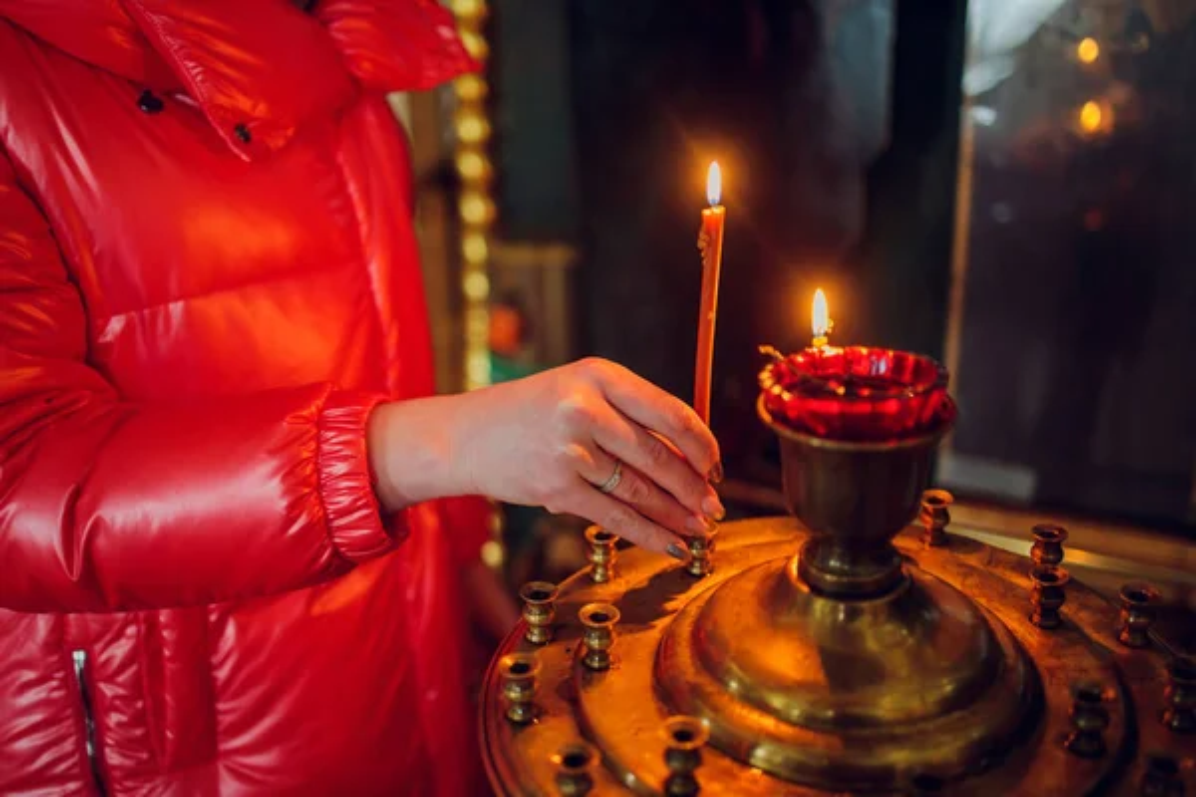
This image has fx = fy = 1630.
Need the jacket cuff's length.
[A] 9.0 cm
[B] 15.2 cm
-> A
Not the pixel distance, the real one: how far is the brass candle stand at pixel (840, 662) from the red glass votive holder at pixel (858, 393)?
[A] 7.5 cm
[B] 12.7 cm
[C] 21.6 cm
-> B
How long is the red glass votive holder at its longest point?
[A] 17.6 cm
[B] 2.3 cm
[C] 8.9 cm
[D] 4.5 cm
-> C
